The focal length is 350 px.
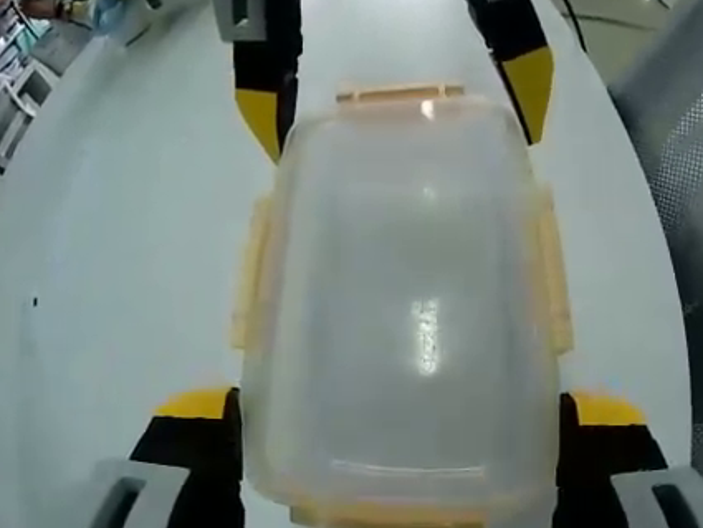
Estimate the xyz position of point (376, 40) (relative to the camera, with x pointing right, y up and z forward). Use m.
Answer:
(0.017, 0.219, 0.295)

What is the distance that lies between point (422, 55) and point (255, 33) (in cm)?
21.2

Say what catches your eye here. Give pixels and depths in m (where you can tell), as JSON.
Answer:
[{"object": "clear plastic food container", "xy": [401, 303]}, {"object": "white table", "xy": [113, 254], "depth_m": 0.278}]

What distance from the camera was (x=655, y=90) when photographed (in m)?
0.168

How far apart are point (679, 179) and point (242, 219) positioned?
1.076 feet

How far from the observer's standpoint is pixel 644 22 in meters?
1.150

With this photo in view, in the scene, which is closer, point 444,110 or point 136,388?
point 444,110

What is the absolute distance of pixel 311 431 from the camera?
0.402 ft

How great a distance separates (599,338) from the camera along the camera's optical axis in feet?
0.512

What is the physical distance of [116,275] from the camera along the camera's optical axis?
0.266 metres

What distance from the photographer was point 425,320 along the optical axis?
0.136 meters

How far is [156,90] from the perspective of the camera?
38.2 cm

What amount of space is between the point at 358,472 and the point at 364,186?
0.395 ft

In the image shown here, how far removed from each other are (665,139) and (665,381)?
181 mm

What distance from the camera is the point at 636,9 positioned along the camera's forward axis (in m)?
1.205

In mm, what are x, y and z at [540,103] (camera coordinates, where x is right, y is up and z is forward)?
(77, 66, 118)

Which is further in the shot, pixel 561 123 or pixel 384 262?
pixel 561 123

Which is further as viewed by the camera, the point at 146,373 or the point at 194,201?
the point at 194,201
